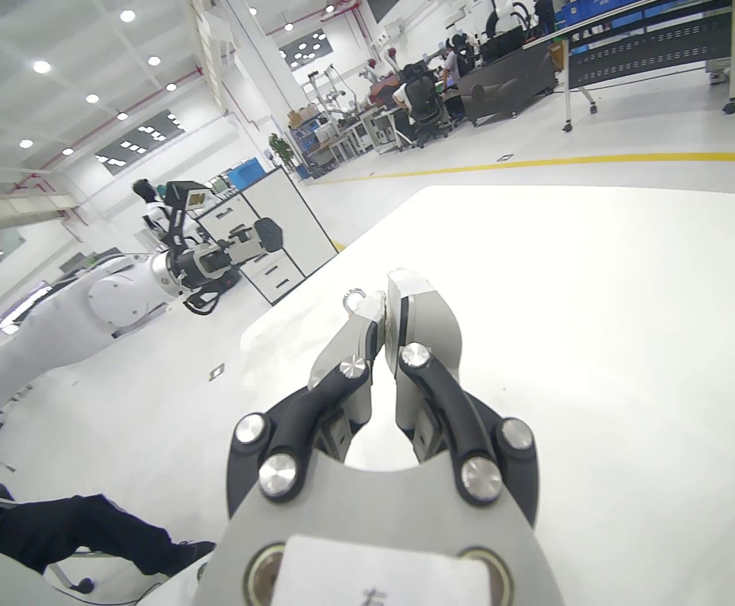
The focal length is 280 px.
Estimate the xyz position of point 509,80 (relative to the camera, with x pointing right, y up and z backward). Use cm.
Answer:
(161.4, 241.2, -312.0)

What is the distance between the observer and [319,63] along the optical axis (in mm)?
5672

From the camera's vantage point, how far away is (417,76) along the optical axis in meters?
3.759

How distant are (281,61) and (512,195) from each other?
6.880 metres

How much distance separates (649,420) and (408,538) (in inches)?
8.62

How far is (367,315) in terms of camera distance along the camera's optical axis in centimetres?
11.8

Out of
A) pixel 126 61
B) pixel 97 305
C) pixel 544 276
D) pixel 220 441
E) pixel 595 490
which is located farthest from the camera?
pixel 126 61

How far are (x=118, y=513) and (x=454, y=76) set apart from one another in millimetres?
4880

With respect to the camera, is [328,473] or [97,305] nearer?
[328,473]

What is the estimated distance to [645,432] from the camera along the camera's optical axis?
0.549 ft

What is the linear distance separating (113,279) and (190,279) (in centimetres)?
11.0

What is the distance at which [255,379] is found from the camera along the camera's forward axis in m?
0.454

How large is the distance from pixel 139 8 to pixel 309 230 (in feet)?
15.470

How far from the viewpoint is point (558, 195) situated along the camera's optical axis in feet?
1.354

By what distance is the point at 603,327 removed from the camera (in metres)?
0.236

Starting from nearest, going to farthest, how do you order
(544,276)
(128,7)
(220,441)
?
(544,276) < (220,441) < (128,7)

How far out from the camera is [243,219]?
188.6 centimetres

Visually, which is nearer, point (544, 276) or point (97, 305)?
point (544, 276)

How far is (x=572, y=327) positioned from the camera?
0.250 meters

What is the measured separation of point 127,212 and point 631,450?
25.127 feet

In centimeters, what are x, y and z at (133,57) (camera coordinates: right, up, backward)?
(-406.8, 389.9, -421.5)

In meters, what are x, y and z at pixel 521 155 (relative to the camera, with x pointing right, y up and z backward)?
(1.299, 1.142, -2.356)

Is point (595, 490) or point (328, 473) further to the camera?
point (595, 490)
